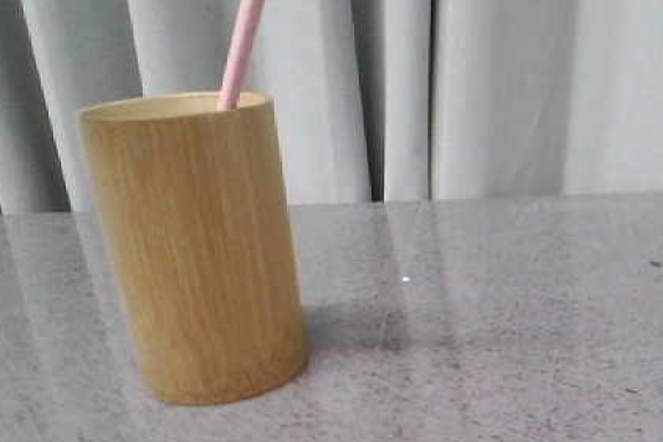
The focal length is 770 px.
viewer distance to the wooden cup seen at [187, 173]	30.9 cm
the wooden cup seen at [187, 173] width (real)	7.6 cm
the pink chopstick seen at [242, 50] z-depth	30.1 cm
